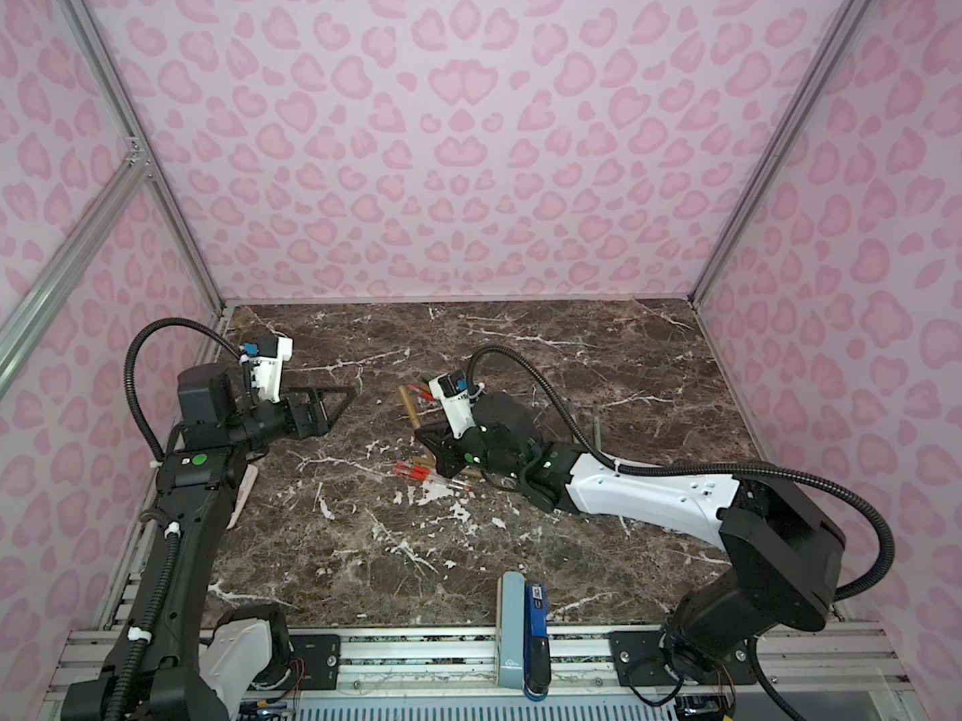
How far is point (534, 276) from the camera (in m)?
1.224
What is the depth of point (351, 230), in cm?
111.8
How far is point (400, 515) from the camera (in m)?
0.898
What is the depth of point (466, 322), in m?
1.194
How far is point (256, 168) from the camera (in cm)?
100.2
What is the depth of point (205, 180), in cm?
101.9
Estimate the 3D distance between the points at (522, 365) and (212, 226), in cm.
82.3
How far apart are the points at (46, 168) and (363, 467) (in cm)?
69.4
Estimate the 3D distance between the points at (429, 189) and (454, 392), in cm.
51.1
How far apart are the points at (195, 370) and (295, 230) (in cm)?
57.0
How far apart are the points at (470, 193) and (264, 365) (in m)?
0.587
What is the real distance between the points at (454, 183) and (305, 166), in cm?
29.9
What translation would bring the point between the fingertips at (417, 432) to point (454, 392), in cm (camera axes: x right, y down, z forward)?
5.4, -7.5, -10.5
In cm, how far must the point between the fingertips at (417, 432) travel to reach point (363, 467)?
19.9
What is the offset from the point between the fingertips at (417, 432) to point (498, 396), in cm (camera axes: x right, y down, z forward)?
11.1, -7.4, -15.5
